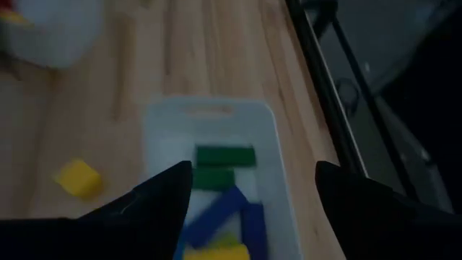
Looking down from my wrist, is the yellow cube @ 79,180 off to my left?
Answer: yep
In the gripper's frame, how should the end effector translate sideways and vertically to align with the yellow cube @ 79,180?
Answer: left 168 millimetres / down 75 millimetres
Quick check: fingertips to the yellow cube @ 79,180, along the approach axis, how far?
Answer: ~109 millimetres
